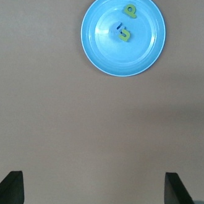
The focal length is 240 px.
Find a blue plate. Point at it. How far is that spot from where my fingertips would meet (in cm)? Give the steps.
Where the fingertips would meet: at (93, 185), depth ≈ 16.4 cm
Blue plate: at (100, 50), depth ≈ 59.4 cm
Ahead = object depth - fingertip depth = 59.4 - 16.4 = 43.0 cm
Right of the fingertips ≈ -1.1 cm
Down from the fingertips ≈ -17.4 cm
Straight-line distance = √(ahead² + right² + down²) = √(43.0² + (-1.1)² + (-17.4)²) = 46.4 cm
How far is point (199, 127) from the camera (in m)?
0.63
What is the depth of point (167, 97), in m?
0.62
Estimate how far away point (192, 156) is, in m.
0.65
